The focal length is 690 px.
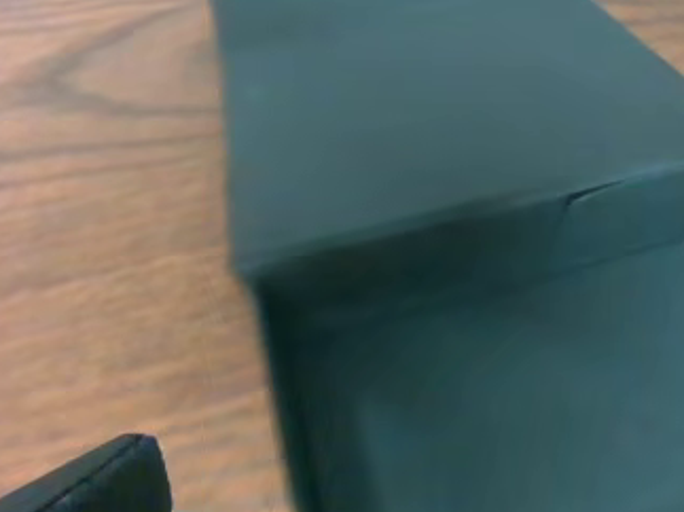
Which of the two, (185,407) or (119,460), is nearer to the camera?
(119,460)

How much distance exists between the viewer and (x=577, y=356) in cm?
29.5

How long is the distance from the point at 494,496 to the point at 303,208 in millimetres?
139

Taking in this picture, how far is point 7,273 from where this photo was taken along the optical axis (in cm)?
33.9

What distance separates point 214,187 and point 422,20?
0.144 metres

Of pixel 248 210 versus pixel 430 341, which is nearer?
pixel 248 210

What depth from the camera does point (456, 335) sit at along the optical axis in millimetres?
305

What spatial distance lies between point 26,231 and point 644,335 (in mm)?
287

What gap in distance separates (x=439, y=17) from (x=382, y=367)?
0.196 metres

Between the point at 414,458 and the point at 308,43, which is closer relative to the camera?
the point at 414,458

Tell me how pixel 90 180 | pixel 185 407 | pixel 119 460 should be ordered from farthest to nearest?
pixel 90 180 > pixel 185 407 > pixel 119 460

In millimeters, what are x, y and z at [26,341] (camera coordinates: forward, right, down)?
(326, -131, 36)

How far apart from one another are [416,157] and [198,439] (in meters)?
0.146

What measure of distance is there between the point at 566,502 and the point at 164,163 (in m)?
0.243

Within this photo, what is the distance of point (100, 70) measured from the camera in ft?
1.249

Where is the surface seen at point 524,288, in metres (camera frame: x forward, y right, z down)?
(0.310, 0.084, 0.015)

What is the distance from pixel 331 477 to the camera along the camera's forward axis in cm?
28.8

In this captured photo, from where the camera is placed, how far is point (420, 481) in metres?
0.283

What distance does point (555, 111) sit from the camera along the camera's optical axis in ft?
0.924

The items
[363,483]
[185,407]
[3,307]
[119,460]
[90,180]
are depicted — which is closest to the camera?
[119,460]

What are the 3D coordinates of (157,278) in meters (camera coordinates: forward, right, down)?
(0.331, -0.080, 0.010)

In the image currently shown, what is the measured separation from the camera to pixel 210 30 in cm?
38.6

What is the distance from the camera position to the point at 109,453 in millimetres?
92
